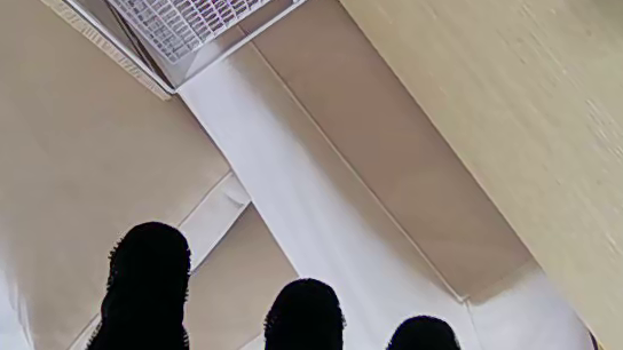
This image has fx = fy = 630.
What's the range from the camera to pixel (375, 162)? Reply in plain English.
Pixel (375, 162) has a depth from the camera of 53.5 cm.
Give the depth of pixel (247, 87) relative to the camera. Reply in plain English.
The picture puts pixel (247, 87) at a depth of 52.7 cm.
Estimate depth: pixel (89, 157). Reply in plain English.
The depth at pixel (89, 157) is 53.8 cm.
